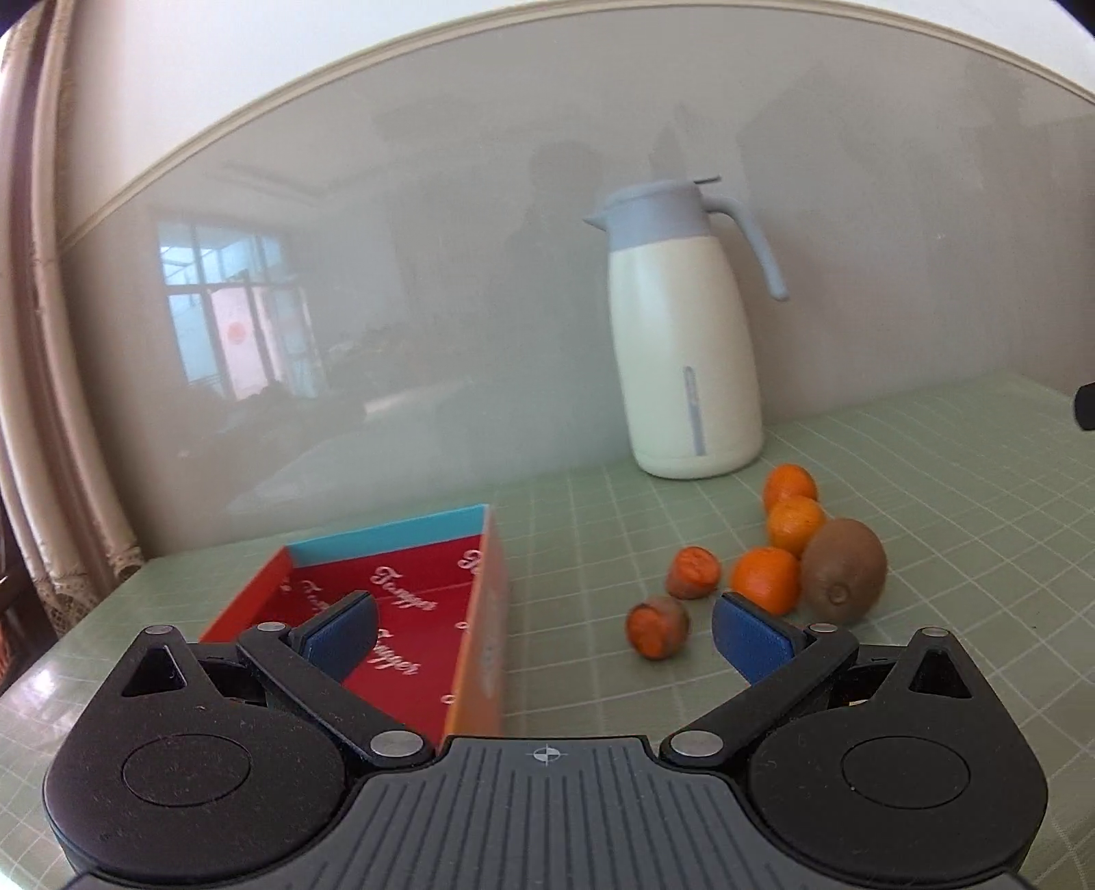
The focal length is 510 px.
Q: After turning the printed photo 180 degrees, which side of the brown kiwi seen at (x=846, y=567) is the brown fruit seen at (x=659, y=622) on, right or left?
A: Right
Q: If the image is split into two equal columns numbered 0 and 1 from the right, which holds the brown kiwi, column 1 or column 0?
A: Column 0
Q: With y measured upward from the image's bottom edge, which of the brown kiwi or the cream thermos jug comes first when sorting by y ascending?
A: The brown kiwi
Q: With a depth crop keeping only points farther than some threshold, which of the brown fruit seen at (x=659, y=622) or the cream thermos jug could be kept while the other is removed?
A: The cream thermos jug
